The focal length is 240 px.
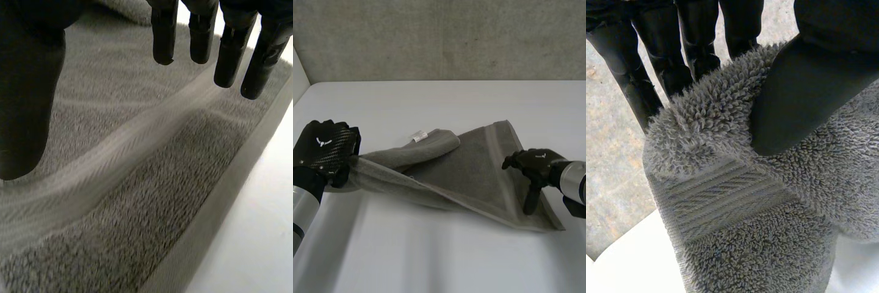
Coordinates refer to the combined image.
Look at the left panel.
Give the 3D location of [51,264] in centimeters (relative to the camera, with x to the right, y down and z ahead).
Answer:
(-4.7, 5.8, 12.0)

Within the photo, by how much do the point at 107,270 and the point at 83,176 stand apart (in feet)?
0.188

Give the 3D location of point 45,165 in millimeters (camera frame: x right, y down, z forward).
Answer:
(-65, 12, 155)

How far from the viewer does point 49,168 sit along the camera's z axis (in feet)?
0.505

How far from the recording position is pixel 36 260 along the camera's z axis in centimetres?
12.0

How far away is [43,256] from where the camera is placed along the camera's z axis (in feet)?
0.394

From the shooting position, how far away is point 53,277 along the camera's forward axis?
117 millimetres

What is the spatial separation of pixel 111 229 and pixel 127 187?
0.029 meters

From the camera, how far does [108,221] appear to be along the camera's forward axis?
0.455ft

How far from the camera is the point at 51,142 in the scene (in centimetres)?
16.8

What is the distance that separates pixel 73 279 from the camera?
11.7cm

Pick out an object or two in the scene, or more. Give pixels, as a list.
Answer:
- woven band (114, 158)

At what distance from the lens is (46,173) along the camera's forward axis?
0.497 ft

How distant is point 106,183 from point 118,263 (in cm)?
4.8
